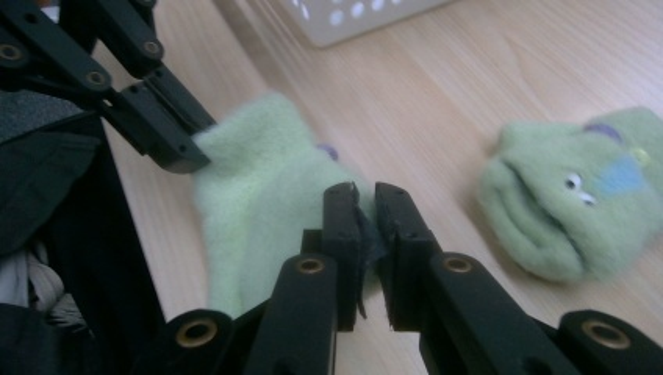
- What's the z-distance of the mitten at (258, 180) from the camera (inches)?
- 6 in.
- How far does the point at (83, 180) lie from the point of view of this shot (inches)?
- 11 in.
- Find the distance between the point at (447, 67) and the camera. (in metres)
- 0.22 m.
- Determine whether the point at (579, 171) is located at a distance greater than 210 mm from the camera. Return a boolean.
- False
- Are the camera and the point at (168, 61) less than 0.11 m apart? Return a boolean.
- False
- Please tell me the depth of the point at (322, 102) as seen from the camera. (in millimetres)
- 206 mm.
